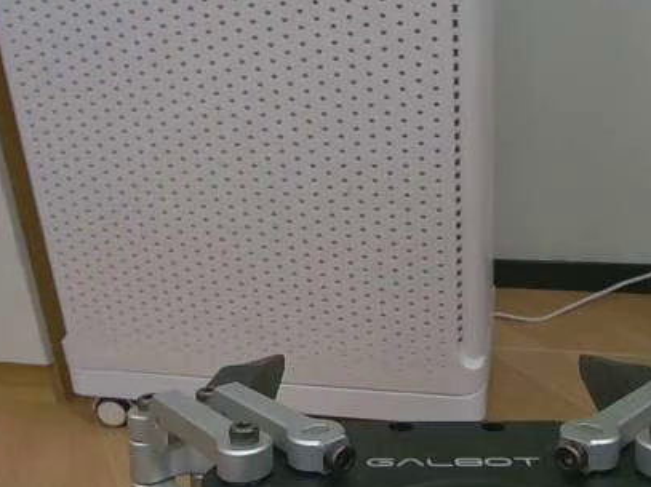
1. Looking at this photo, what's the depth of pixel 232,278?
About 75.9 centimetres.
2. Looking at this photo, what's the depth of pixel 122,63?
About 69.9 centimetres.
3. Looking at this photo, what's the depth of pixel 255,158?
About 69.3 centimetres.
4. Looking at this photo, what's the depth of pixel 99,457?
About 85.8 centimetres.
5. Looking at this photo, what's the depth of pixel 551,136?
About 108.2 centimetres.
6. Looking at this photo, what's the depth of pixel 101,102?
About 72.5 centimetres.
